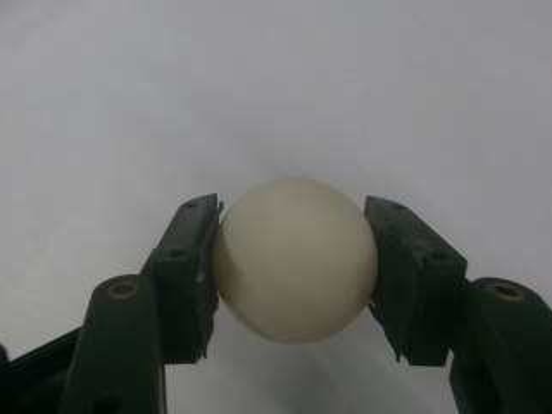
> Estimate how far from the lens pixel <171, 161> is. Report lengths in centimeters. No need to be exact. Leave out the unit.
18
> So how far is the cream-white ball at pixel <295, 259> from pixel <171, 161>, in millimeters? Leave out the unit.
116
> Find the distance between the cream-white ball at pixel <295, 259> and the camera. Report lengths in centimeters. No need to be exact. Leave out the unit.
8
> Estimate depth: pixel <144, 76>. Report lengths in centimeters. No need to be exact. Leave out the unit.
19
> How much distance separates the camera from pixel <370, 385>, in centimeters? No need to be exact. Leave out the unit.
14
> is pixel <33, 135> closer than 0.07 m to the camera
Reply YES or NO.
NO
